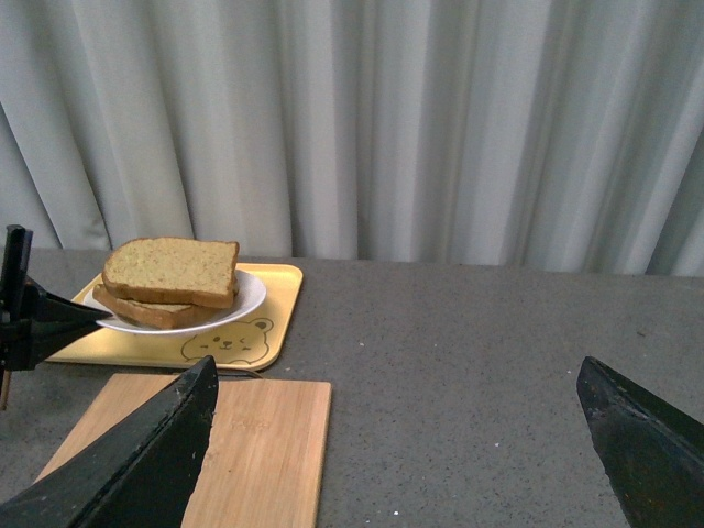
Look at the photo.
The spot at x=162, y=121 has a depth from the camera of 63.6 cm.
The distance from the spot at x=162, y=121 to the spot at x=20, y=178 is 26.7 cm.
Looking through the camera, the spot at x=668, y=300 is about 62.7 cm away.
